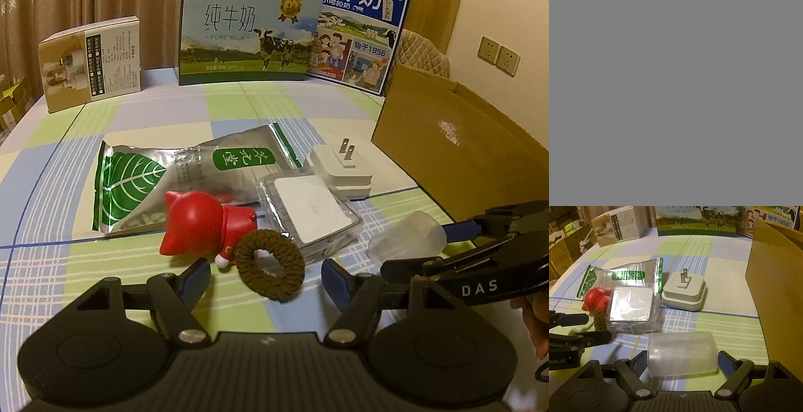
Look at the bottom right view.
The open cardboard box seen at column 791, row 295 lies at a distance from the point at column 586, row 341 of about 214 millimeters.
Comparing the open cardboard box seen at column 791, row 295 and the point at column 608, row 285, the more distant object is the point at column 608, row 285.
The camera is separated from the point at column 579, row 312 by 237 millimeters.
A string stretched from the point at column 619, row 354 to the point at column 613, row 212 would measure 471 millimeters.
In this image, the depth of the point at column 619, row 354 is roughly 172 millimeters.
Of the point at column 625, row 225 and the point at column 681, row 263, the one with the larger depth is the point at column 625, row 225.
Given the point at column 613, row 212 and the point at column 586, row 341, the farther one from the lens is the point at column 613, row 212.
